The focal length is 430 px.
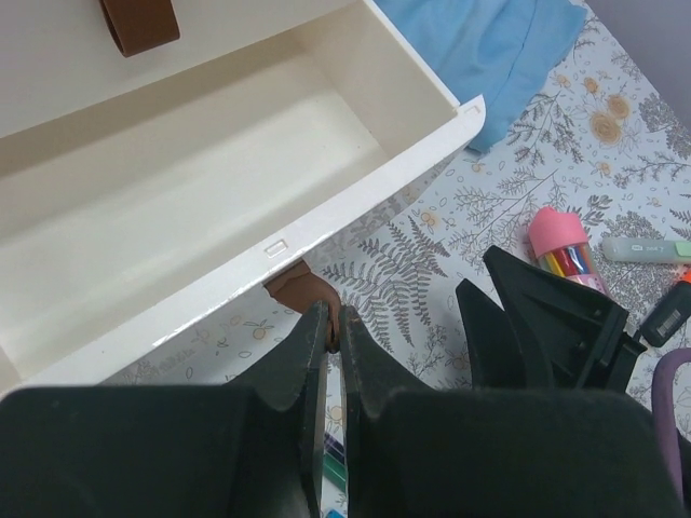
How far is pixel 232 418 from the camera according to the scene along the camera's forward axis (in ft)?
0.109

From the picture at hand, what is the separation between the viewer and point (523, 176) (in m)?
0.406

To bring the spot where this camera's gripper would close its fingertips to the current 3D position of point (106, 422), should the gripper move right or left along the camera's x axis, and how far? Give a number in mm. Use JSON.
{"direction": "left", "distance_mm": 16}

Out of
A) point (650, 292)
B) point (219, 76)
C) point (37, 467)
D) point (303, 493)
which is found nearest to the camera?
point (37, 467)

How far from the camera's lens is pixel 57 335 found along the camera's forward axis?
0.198m

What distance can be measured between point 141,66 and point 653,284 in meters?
0.466

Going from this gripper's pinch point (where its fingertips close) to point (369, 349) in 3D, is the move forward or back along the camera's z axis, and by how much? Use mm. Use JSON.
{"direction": "back", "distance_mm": 49}

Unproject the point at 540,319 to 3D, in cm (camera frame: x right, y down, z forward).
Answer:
(11.9, 3.3, 24.7)

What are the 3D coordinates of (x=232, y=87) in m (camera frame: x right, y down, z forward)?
(-0.063, -0.106, 0.255)

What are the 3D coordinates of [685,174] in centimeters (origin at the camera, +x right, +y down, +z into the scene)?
(38.5, -9.8, 46.3)

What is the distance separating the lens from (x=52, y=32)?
0.426 ft

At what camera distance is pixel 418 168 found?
193mm

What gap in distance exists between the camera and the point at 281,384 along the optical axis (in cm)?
7.9

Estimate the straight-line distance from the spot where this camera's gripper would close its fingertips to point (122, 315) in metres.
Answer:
0.119

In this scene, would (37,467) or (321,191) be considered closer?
(37,467)

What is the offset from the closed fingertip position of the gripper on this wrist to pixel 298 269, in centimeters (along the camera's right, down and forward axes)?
(-1.5, -1.5, 3.2)

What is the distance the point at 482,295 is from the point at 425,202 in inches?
4.03

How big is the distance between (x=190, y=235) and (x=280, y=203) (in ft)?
0.171

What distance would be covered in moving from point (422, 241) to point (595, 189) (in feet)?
0.682

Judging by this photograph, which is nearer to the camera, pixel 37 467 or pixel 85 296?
pixel 37 467

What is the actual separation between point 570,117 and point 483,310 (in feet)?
0.911

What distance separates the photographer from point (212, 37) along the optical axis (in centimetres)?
16.6

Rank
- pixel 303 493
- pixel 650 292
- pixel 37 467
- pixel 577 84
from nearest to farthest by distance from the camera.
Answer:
pixel 37 467 < pixel 303 493 < pixel 650 292 < pixel 577 84

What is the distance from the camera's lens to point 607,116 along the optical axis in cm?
46.0

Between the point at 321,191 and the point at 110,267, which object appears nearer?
the point at 110,267

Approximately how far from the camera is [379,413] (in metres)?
0.041

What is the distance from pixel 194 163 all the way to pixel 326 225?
0.104 metres
